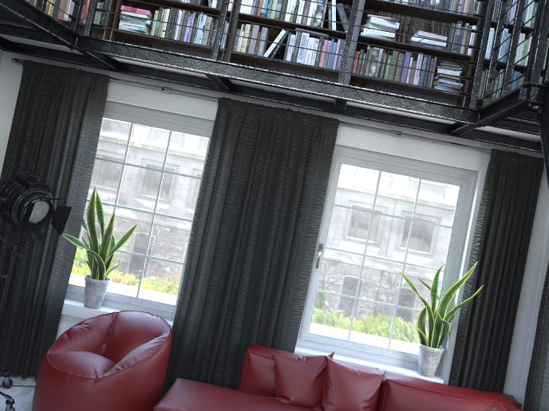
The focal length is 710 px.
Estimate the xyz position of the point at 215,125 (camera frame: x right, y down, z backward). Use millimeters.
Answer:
(-454, -615, -5403)

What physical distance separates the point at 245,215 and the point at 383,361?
1.56 m

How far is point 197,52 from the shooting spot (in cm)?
545

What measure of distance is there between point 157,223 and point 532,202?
289 cm

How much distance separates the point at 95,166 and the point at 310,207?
1.77 m

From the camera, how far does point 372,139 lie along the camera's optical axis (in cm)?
539

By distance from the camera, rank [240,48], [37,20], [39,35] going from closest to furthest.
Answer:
[37,20], [39,35], [240,48]

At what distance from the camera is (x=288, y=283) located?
5389 mm

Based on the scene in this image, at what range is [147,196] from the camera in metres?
5.67

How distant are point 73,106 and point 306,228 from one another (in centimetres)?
202

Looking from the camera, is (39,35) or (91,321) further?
(91,321)

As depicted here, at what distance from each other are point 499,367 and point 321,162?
6.56 ft

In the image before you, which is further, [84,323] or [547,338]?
[84,323]

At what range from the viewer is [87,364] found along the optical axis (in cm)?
471

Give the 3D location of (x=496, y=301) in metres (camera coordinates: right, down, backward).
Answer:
(1.65, 0.71, -5.26)

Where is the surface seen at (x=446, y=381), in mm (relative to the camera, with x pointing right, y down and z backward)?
(1296, 1327, -5380)

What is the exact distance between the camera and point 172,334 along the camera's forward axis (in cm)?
545

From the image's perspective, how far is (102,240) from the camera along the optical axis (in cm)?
541

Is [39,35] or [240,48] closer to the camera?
[39,35]

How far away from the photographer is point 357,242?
555 cm

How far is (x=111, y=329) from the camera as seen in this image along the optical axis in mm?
5235

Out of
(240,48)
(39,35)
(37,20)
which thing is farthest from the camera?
(240,48)

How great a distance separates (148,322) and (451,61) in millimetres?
2967
